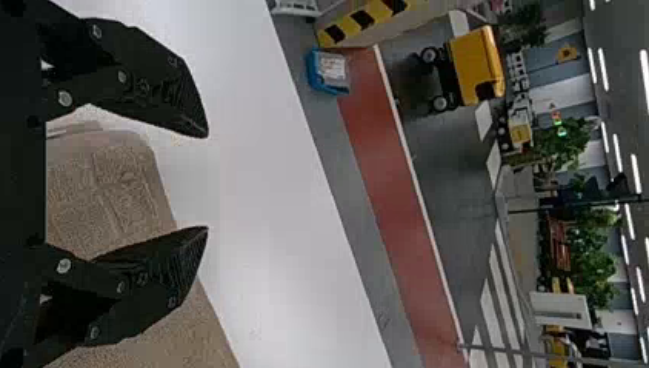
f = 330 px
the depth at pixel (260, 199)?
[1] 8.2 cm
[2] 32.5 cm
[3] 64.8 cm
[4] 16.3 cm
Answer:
2
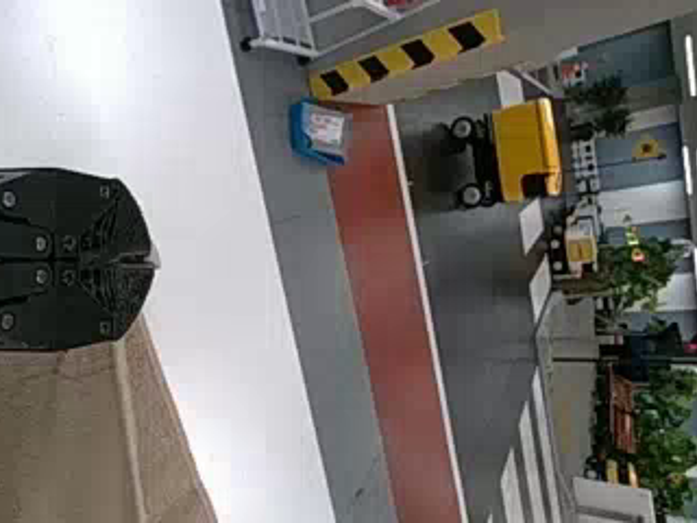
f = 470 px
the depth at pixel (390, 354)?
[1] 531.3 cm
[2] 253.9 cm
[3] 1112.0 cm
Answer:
2
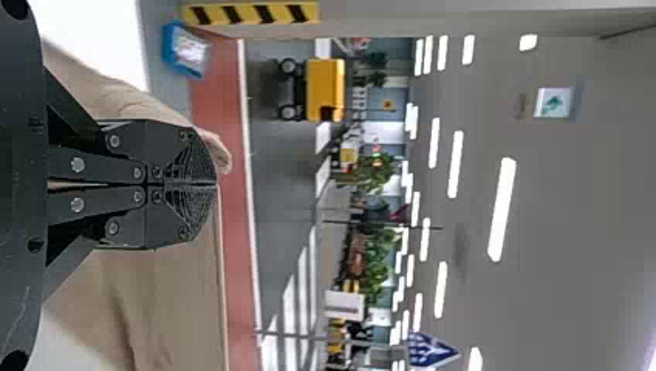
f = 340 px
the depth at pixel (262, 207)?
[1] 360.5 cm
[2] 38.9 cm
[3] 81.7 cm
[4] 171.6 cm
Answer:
1
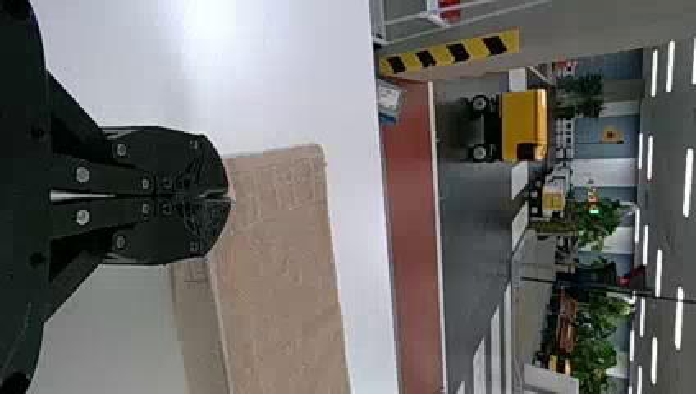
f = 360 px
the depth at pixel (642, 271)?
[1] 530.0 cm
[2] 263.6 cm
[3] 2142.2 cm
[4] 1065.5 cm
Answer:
1
